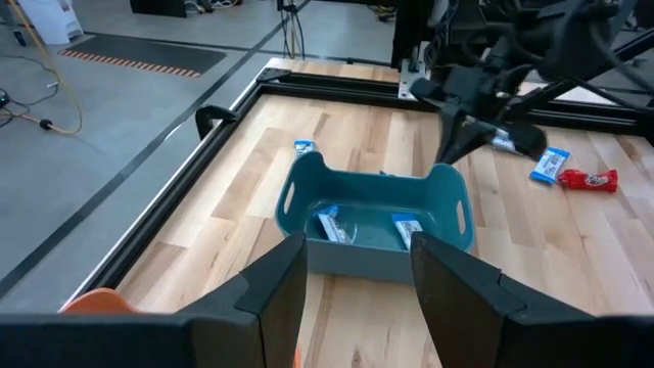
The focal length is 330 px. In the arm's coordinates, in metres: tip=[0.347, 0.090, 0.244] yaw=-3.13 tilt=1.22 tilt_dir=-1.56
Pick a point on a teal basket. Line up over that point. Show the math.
Teal basket: pixel (371, 195)
Spot straight below the gripper: below the image
Offset right in the image ~ 0.043 m
Offset up in the image ~ 0.262 m
Image right, in the arm's axes = (cos(yaw), sin(yaw)) = (cos(-3.13), sin(-3.13)) = (-1.000, -0.012)
Image up, in the arm's axes = (-sin(yaw), cos(yaw)) = (0.012, -1.000)
Move = offset right * image right + offset up * image up = 0.043 * (-1.000, -0.012) + 0.262 * (0.012, -1.000) = (-0.040, -0.263) m
Goal = tip + move = (0.347, 0.090) + (-0.040, -0.263) = (0.307, -0.173) m
Length of the move = sqrt((-0.040)**2 + (-0.263)**2) = 0.266 m
Lined up already (within 0.02 m)? 0.266 >= 0.02, so no
